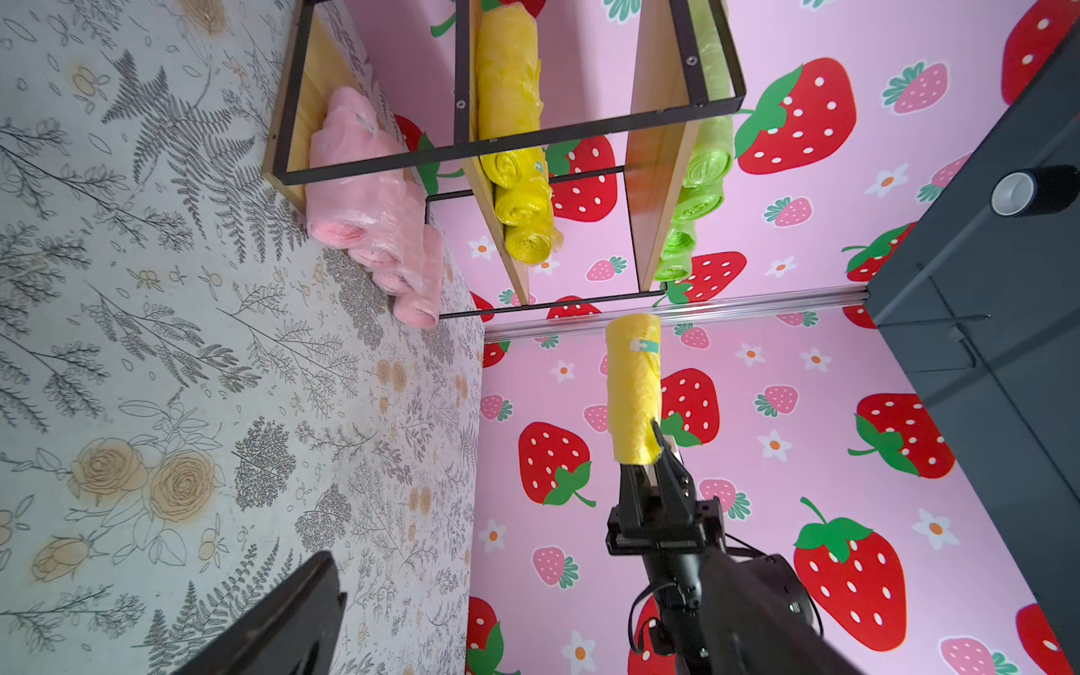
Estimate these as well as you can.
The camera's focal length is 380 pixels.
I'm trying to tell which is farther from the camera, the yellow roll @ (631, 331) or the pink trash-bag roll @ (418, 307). the pink trash-bag roll
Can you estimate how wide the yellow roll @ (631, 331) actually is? 1.8 in
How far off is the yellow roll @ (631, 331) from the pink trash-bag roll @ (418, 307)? 10.7 in
